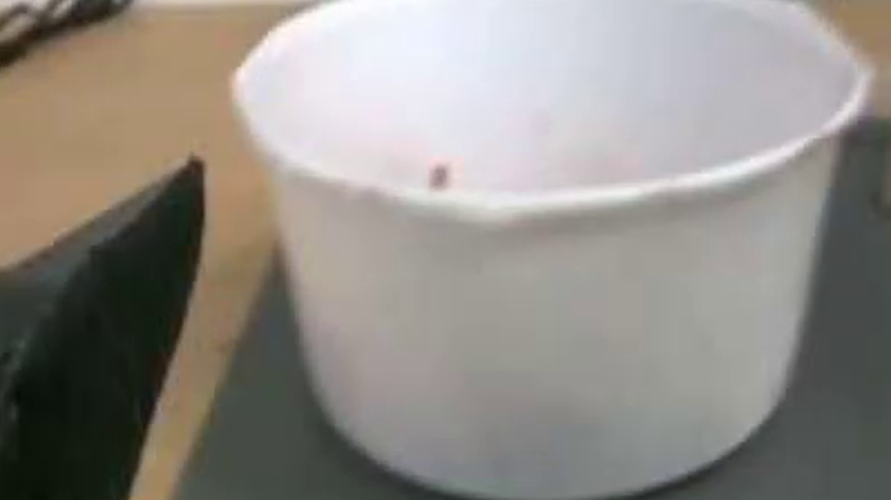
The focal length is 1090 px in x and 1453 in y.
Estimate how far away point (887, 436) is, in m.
0.392
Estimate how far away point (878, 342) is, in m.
0.440
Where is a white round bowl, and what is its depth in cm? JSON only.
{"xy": [525, 208], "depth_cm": 30.9}
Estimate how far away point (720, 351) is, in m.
0.358
